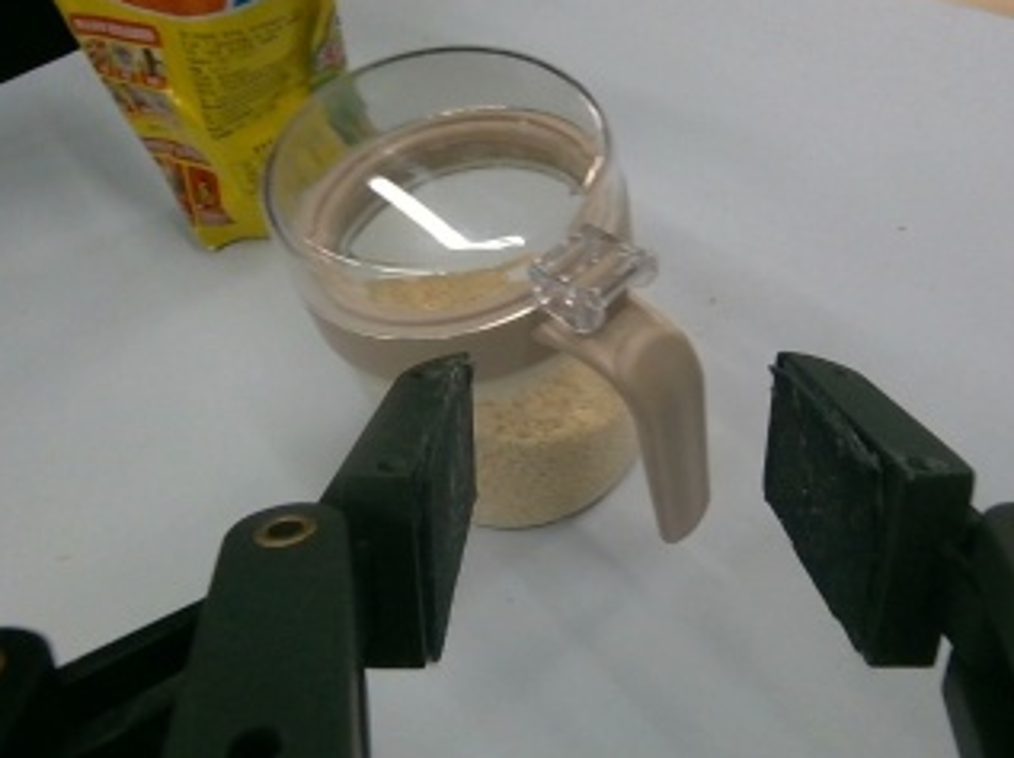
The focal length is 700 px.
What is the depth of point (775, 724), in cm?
16.6
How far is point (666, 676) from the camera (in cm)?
17.7
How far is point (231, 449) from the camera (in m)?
0.24
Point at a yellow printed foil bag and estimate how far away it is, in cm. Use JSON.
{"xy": [209, 59], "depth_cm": 23.7}
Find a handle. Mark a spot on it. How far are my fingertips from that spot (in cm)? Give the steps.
Where the fingertips would meet: pixel (623, 414), depth ≈ 11.2 cm
Handle: pixel (606, 327), depth ≈ 12.9 cm
Forward = object depth - fingertip depth = 12.9 - 11.2 = 1.7 cm
Right of the fingertips ≈ -0.2 cm
Down from the fingertips ≈ -1.5 cm
Distance = √(forward² + right² + down²) = √(1.7² + (-0.2)² + (-1.5)²) = 2.3 cm
